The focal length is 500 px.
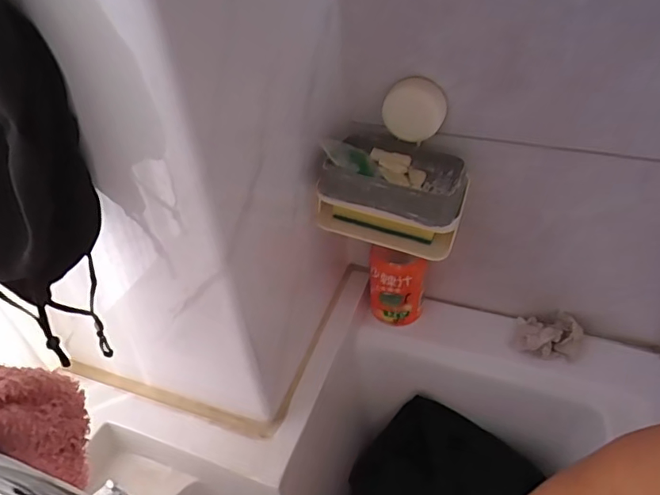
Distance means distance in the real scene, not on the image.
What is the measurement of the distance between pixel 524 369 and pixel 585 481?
197 mm

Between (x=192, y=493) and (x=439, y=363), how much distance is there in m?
0.289

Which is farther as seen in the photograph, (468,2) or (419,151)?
(419,151)

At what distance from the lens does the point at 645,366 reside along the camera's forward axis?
0.533 m

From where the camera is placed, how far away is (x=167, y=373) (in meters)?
0.537

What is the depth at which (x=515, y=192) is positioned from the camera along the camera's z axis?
491 millimetres

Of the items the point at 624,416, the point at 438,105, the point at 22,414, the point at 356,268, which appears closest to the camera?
the point at 22,414

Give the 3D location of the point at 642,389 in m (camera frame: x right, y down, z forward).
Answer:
(0.314, 0.142, 0.516)

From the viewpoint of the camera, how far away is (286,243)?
1.685ft

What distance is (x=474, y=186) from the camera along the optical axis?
50.0cm

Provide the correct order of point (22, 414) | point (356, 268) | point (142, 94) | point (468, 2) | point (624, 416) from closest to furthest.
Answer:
point (22, 414) → point (142, 94) → point (468, 2) → point (624, 416) → point (356, 268)

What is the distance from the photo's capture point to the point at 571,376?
53.3 centimetres

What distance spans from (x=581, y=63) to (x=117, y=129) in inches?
13.64

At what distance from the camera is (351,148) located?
1.537 ft

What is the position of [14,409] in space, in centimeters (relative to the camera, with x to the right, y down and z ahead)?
(-14.3, 7.4, 22.9)

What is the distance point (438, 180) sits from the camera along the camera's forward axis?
1.501 feet

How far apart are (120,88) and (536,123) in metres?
0.336

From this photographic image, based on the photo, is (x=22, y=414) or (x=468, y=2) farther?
(x=468, y=2)

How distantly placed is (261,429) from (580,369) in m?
0.335

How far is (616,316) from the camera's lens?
21.16 inches

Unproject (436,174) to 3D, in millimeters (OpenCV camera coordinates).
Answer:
(99, -68, 469)

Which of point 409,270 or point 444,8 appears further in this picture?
point 409,270

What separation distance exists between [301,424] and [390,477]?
0.582 feet
